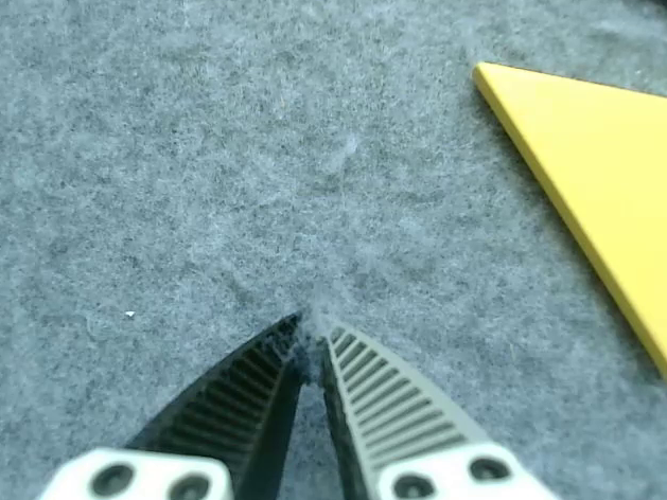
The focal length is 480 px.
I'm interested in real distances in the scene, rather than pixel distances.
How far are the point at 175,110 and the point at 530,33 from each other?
10.9 cm

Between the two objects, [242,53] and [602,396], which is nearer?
[602,396]

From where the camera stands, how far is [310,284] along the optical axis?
139 mm

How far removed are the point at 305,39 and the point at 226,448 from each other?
0.387 ft

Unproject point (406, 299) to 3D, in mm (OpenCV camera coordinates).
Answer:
(20, 14, 134)

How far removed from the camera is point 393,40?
0.142 m

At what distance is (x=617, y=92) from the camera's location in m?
0.123

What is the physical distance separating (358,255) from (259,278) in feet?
0.100

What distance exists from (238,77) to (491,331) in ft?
0.350

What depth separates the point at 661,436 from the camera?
0.119 meters

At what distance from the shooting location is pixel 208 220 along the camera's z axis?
147mm

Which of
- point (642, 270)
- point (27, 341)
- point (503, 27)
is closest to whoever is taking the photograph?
point (642, 270)

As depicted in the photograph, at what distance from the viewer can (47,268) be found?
0.519 ft

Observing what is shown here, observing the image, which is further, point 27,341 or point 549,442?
point 27,341

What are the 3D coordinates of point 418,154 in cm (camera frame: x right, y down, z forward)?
(2.4, -2.7, 13.7)

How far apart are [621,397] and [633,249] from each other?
0.038 meters

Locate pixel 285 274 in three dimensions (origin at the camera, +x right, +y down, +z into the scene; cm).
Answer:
(-1.4, 0.7, 14.1)

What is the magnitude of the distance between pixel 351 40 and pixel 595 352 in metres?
0.110

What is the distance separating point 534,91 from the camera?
4.93 inches

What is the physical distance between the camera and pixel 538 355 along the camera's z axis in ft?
0.413

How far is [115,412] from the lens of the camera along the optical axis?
0.487 feet

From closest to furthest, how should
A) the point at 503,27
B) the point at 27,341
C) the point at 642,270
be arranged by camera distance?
the point at 642,270
the point at 503,27
the point at 27,341

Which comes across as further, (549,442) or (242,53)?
(242,53)
